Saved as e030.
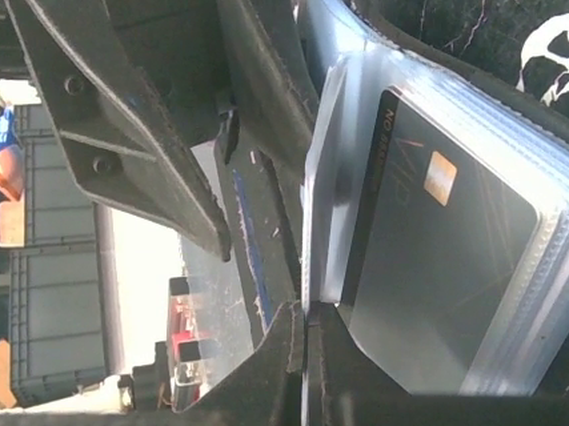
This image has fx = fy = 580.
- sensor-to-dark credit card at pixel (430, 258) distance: 15 centimeters
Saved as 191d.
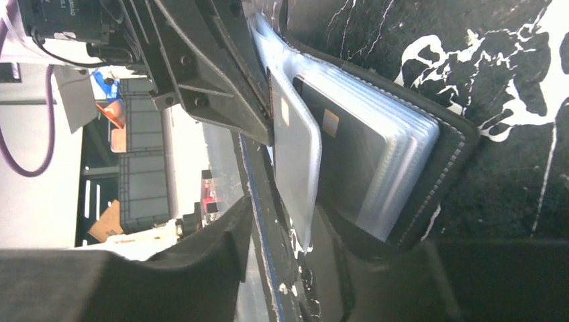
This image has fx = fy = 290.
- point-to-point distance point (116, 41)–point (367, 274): 27 centimeters
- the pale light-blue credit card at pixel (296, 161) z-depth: 14 centimeters
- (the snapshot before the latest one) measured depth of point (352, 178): 17 centimeters
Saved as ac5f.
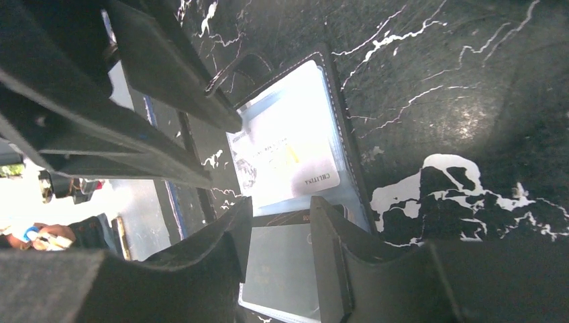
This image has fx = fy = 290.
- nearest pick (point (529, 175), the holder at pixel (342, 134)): point (529, 175)
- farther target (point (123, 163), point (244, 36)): point (244, 36)
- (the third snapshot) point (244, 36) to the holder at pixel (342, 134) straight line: 10 centimeters
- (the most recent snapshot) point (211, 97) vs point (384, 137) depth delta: 4 centimeters
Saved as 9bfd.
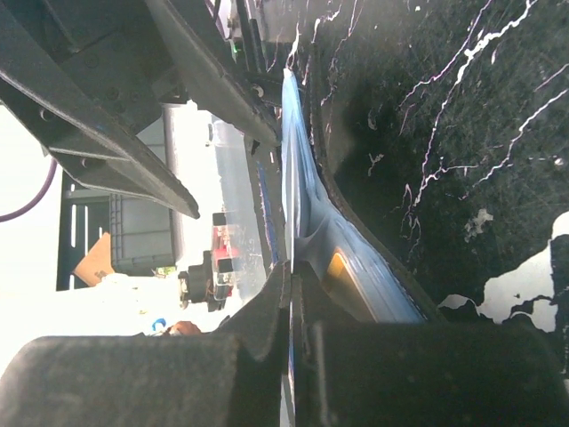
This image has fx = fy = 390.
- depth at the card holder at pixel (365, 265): 11 centimeters
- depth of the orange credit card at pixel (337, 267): 12 centimeters
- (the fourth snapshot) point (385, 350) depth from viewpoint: 3 centimeters
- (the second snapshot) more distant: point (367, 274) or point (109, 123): point (109, 123)
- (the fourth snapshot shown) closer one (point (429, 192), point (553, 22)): point (553, 22)
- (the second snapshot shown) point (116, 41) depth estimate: 23 centimeters
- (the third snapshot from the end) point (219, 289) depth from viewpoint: 7 centimeters
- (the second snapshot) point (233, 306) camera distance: 9 centimeters
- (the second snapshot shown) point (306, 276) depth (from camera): 25 centimeters
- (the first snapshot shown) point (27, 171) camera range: 270 centimeters
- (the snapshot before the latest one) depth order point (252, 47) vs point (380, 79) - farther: point (252, 47)
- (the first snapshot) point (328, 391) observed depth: 8 centimeters
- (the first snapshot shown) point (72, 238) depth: 254 centimeters
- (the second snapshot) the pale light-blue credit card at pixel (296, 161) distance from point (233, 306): 7 centimeters
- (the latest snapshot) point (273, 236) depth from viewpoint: 38 centimeters
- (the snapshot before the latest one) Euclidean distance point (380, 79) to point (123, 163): 14 centimeters
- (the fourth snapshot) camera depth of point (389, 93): 15 centimeters
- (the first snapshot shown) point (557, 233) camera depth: 11 centimeters
